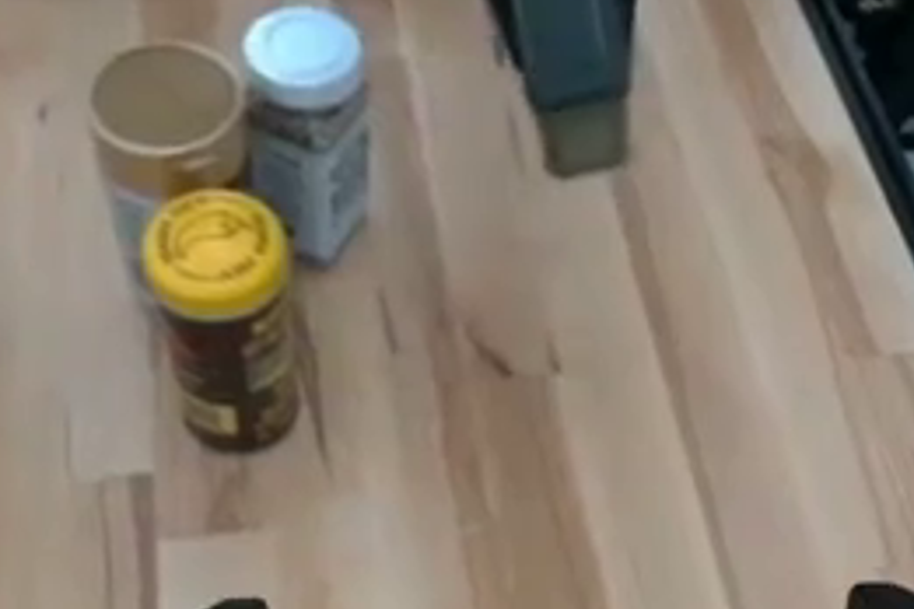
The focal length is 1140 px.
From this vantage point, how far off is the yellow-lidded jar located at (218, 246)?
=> Close to 38.5 cm.
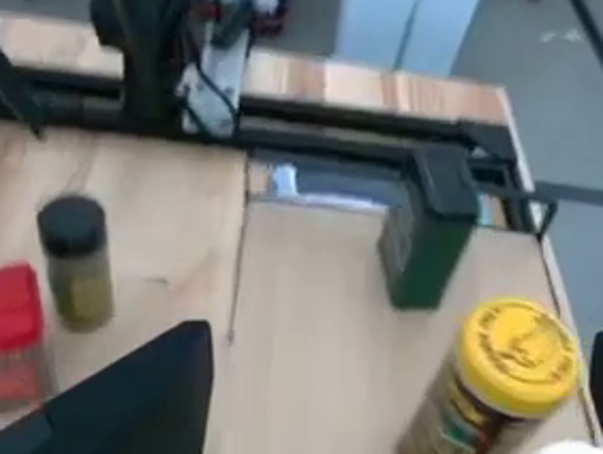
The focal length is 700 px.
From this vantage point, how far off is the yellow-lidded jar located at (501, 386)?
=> Close to 25.4 cm.
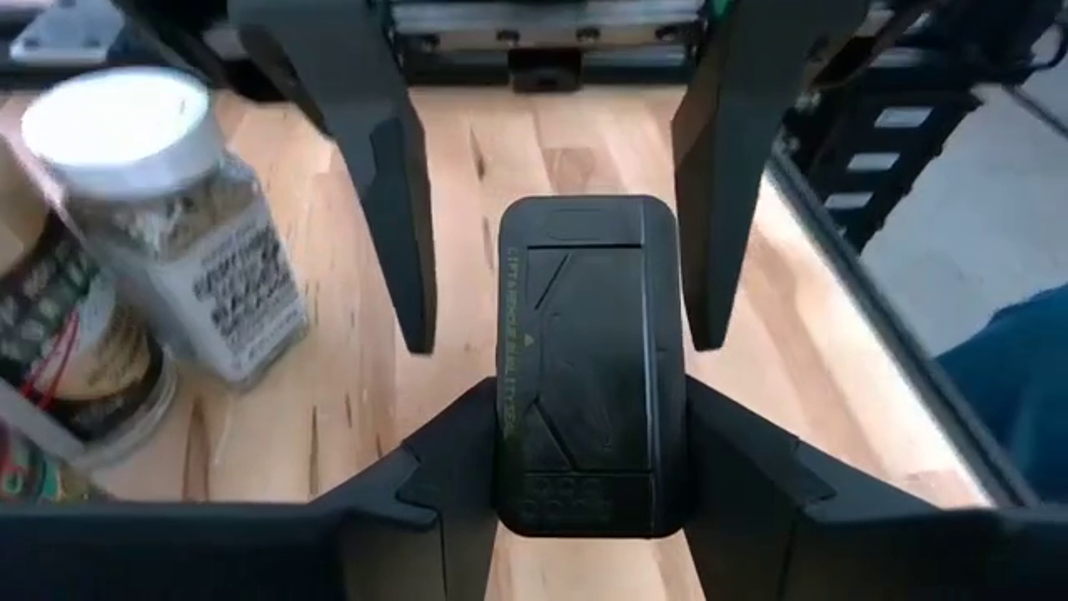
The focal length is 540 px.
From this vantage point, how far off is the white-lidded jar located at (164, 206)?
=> Close to 15.0 cm.
